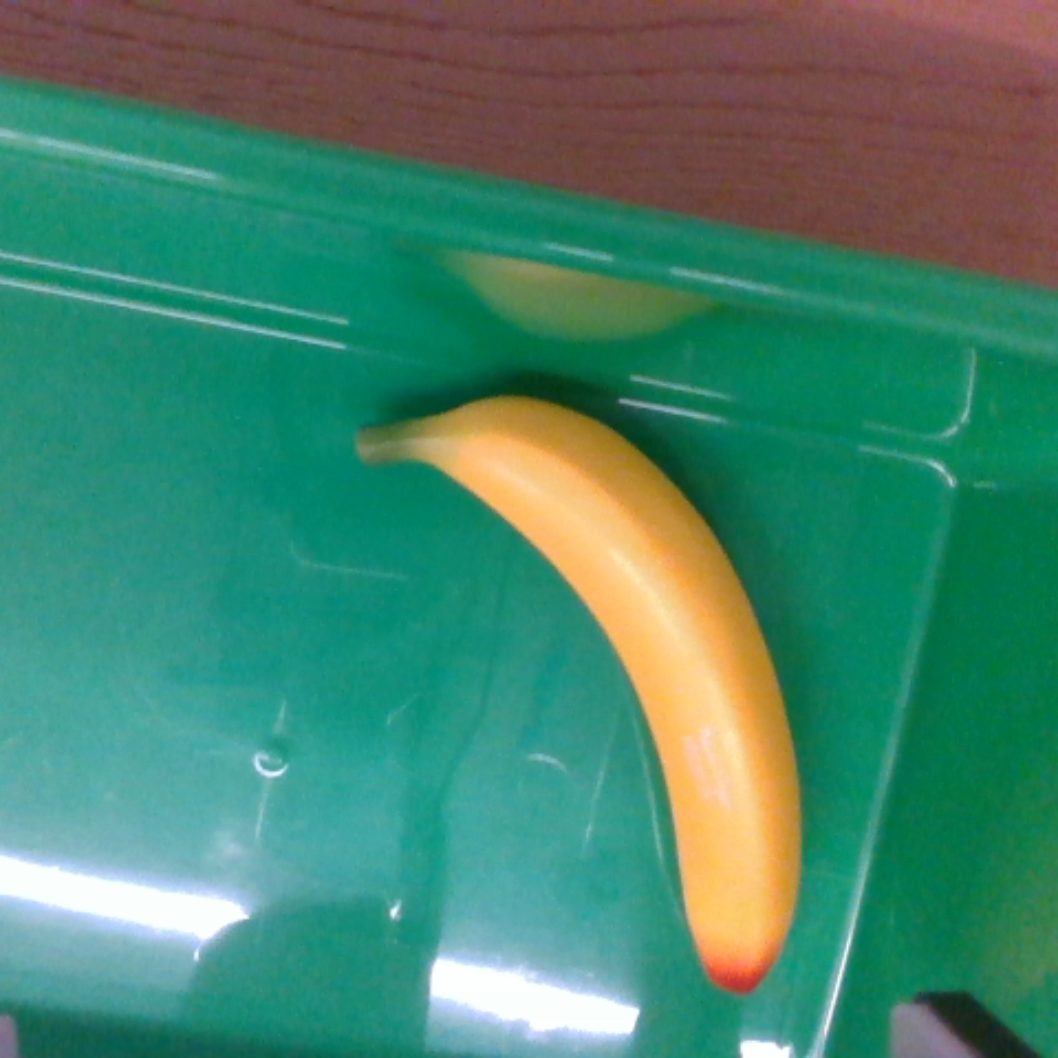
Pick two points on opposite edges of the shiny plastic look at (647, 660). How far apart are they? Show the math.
Real size ≈ 15.3 cm
Edges: (475, 402), (799, 886)
Size in pixels = sqrt((799 - 475)^2 + (886 - 402)^2) = 582 px
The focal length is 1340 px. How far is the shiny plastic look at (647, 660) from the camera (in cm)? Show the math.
Distance = focal length * real size / size in pixels = 1340 * 15.3 / 582 = 35.2 cm
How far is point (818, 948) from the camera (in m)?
0.392
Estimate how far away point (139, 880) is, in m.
0.378
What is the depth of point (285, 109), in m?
0.352
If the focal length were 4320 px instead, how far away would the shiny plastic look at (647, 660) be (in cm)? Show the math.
Distance = focal length * real size / size in pixels = 4320 * 15.3 / 582 = 113.6 cm
